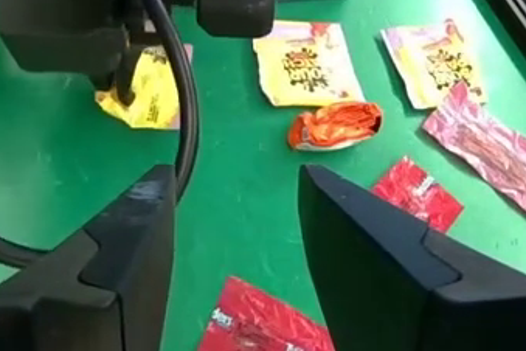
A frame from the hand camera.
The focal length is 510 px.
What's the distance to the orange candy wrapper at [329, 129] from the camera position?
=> 34.6 cm
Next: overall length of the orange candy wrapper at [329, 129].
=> 6.5 cm
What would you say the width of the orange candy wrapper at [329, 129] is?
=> 3.2 cm
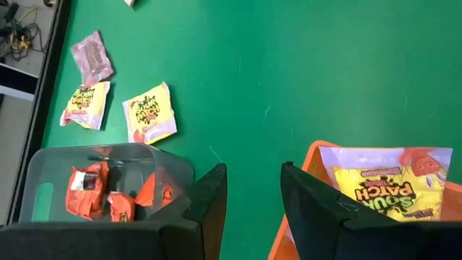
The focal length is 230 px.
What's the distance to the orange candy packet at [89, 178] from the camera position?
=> 31.8 cm
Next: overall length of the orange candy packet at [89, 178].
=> 6.6 cm
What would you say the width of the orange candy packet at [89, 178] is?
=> 4.7 cm
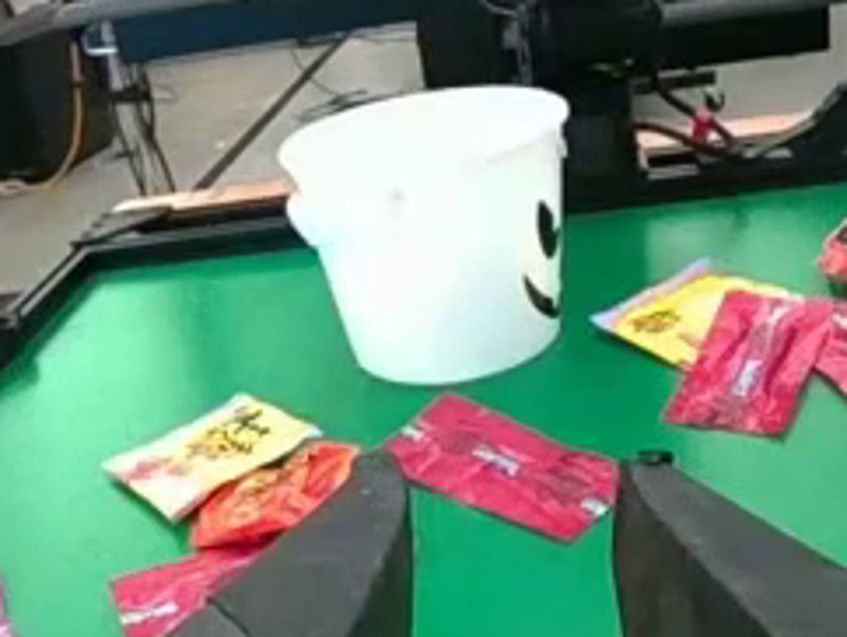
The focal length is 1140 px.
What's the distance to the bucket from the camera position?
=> 50.8 cm
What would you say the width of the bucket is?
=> 12.3 cm
